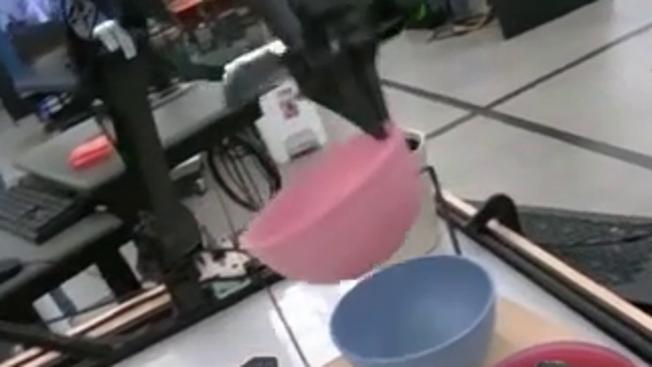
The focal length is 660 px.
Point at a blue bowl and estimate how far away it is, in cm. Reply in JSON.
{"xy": [414, 313], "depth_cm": 63.9}
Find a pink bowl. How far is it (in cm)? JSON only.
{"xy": [333, 224], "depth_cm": 45.9}
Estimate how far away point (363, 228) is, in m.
0.466
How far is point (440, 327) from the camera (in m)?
0.626
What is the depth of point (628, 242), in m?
1.208
